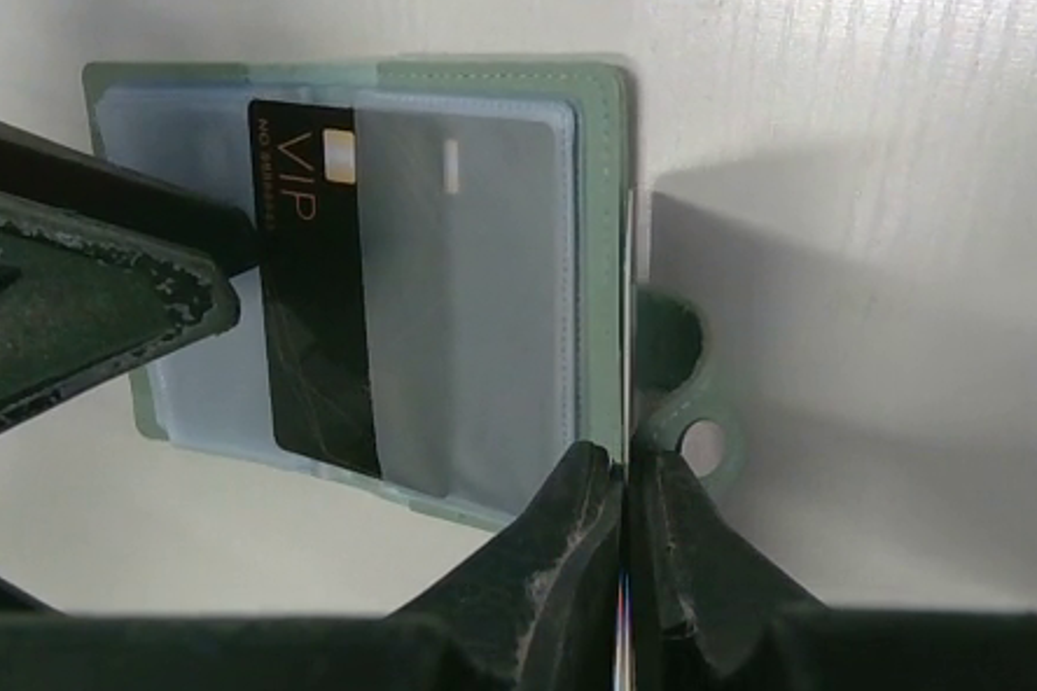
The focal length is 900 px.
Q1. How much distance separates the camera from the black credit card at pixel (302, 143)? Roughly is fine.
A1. About 19 centimetres from the camera.

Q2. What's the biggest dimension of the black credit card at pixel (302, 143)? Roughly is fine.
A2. It measures roughly 8 centimetres.

